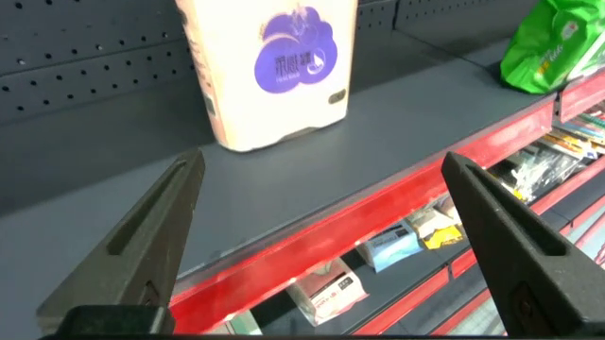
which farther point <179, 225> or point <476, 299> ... Point <476, 299>.
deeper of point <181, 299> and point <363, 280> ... Point <363, 280>.
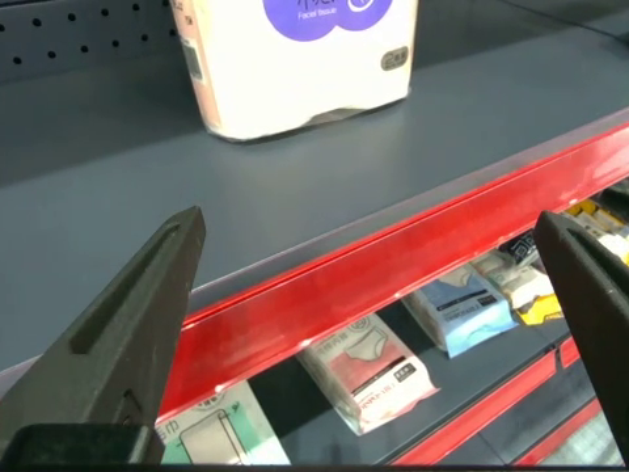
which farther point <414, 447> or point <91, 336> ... Point <414, 447>.
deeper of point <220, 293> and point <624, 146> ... Point <624, 146>.
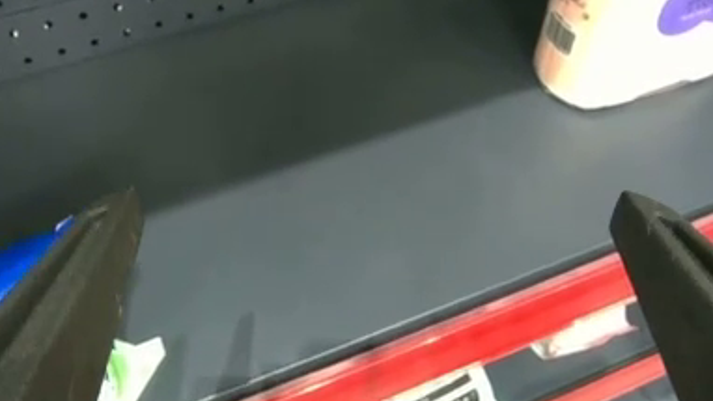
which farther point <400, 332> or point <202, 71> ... Point <202, 71>.
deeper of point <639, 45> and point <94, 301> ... Point <639, 45>.
